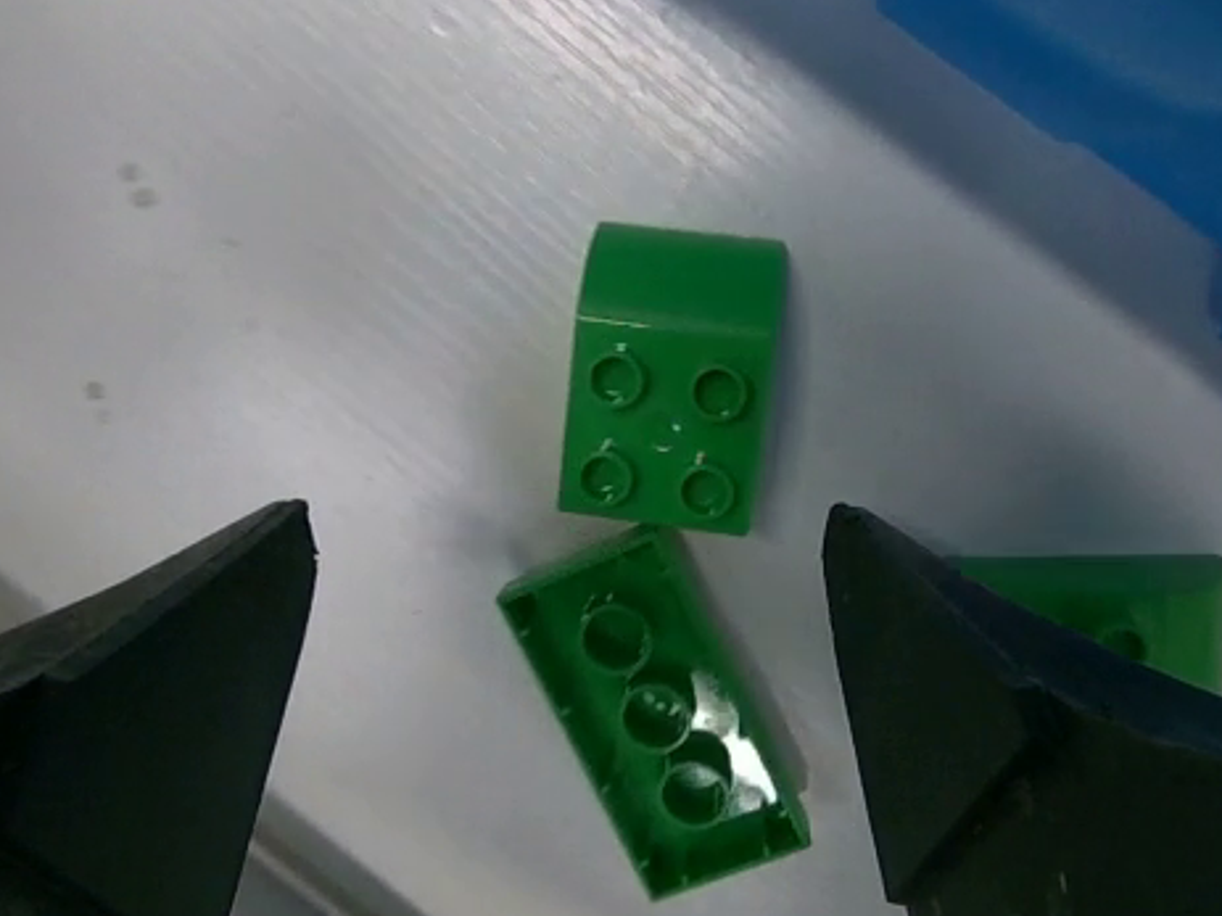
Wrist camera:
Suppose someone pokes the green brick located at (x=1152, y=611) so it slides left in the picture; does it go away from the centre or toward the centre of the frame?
toward the centre
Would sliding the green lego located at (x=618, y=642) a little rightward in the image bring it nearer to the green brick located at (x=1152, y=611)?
yes
